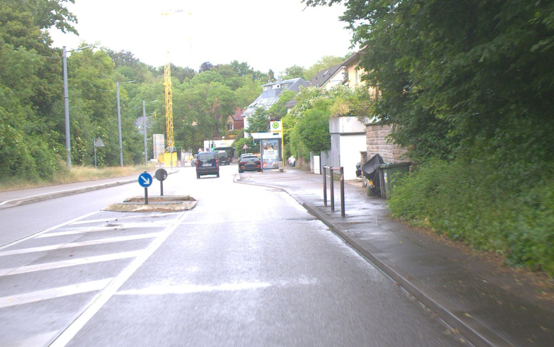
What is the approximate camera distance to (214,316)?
10.9m

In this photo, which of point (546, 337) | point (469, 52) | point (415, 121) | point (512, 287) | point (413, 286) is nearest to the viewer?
point (546, 337)

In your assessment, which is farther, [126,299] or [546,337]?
[126,299]

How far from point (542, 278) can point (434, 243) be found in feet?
15.9

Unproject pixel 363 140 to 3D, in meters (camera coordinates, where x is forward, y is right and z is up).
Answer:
(53.34, 4.06, 1.54)

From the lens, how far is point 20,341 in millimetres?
9255

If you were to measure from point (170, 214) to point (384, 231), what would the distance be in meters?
9.73

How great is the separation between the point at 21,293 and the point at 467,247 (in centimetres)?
645

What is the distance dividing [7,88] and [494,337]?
57.7 m

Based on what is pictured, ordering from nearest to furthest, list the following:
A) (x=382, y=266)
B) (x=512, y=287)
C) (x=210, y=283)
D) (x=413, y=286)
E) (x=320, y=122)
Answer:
(x=512, y=287) < (x=413, y=286) < (x=210, y=283) < (x=382, y=266) < (x=320, y=122)

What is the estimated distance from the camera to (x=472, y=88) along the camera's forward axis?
69.2 feet

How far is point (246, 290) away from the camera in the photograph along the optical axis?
509 inches

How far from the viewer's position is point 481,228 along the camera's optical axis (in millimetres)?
15558

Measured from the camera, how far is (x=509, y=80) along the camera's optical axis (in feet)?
57.9

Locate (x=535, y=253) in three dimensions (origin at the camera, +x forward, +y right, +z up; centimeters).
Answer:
(1273, 288, -88)

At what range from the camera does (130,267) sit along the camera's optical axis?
15.4 metres

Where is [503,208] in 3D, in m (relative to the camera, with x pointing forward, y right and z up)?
(14.29, 2.83, -0.43)

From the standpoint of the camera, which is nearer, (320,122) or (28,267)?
(28,267)

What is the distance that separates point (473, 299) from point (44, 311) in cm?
415

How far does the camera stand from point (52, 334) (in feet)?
31.8

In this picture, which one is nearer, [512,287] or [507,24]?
[512,287]

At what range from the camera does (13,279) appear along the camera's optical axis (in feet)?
45.9

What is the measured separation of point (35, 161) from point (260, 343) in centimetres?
4891
